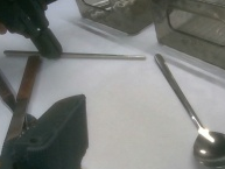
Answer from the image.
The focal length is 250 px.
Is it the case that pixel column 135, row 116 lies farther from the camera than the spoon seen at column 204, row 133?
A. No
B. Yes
B
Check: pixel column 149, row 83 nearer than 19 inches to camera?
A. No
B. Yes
B
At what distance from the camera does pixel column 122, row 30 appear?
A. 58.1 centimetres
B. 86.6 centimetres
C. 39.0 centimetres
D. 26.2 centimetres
C
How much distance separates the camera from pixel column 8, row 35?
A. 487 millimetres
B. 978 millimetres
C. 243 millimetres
A
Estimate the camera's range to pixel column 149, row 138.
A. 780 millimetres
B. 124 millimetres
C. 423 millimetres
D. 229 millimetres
D
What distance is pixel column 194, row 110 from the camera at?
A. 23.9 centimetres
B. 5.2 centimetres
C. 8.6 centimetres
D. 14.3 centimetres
A
